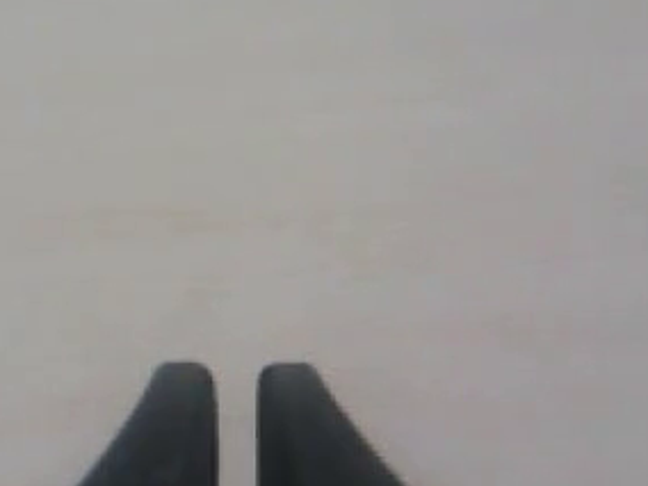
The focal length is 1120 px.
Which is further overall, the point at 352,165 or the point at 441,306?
the point at 352,165

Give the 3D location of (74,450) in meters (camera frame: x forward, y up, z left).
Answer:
(0.342, -0.063, 0.076)

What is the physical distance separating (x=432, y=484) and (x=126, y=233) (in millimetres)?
158

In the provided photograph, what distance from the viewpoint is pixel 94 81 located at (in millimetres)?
509

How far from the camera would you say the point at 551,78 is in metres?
0.469

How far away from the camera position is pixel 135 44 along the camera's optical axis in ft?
1.748

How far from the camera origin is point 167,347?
379mm

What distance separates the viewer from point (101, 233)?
0.422 m

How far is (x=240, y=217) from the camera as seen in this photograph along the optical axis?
420 millimetres

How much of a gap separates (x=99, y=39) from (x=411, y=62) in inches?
6.23

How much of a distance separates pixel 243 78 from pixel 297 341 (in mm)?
166

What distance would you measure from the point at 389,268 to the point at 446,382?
0.185 feet

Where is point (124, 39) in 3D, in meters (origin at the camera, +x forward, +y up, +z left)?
(0.538, 0.099, 0.097)

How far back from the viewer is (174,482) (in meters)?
0.091

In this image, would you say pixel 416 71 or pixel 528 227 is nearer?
pixel 528 227

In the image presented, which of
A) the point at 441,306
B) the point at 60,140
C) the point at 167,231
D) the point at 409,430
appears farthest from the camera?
the point at 60,140

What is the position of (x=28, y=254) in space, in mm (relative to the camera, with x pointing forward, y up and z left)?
(417, -4, 111)

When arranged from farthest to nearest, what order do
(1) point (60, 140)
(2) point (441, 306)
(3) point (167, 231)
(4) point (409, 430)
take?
(1) point (60, 140), (3) point (167, 231), (2) point (441, 306), (4) point (409, 430)

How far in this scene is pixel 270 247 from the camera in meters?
0.407

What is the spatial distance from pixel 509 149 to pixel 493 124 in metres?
0.018

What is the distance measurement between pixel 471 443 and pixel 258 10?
0.286 meters

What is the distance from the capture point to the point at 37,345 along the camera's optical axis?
379 millimetres

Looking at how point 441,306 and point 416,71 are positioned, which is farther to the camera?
point 416,71
